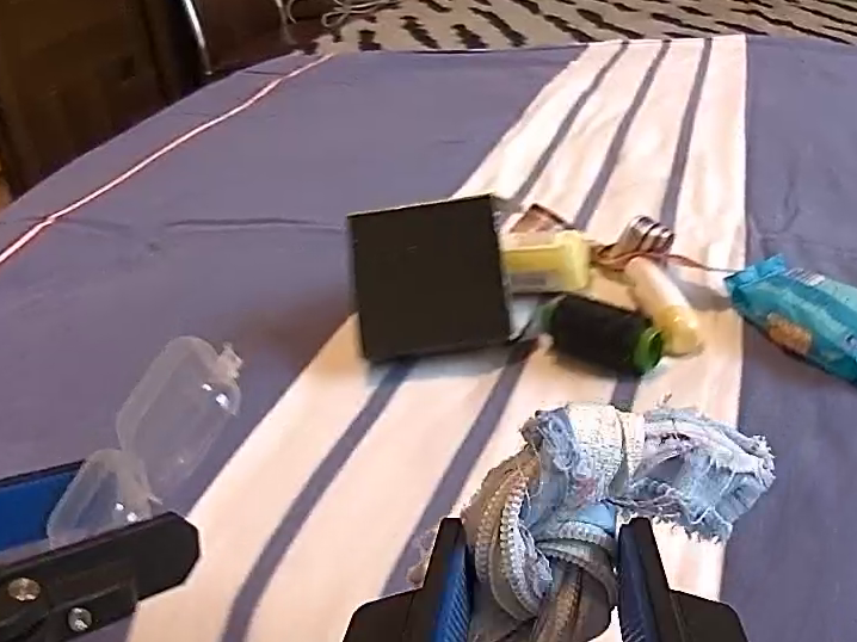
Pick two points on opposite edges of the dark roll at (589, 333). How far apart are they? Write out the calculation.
Physical span ≈ 5.5 cm
Edges: (542, 321), (663, 353)
Span in the image = √((663 - 542)² + (353 - 321)²) = 125 px
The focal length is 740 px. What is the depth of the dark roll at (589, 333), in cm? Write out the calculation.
Depth = focal length × physical span / span in the image = 740 × 5.5 / 125 = 32.6 cm
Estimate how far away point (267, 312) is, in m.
0.392
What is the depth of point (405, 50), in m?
0.955
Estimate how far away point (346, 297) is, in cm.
39.6
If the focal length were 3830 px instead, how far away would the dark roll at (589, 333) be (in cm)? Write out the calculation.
Depth = focal length × physical span / span in the image = 3830 × 5.5 / 125 = 168.5 cm
